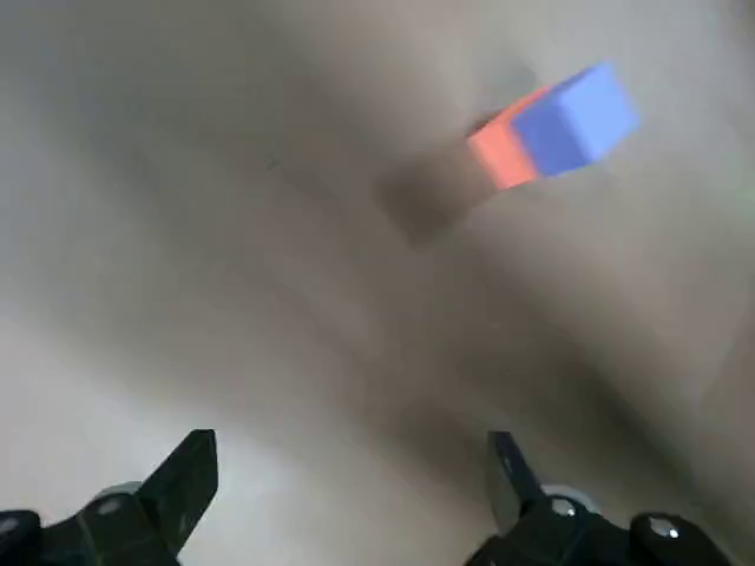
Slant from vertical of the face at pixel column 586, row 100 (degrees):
90
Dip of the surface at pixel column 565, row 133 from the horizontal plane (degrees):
88
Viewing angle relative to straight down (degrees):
21
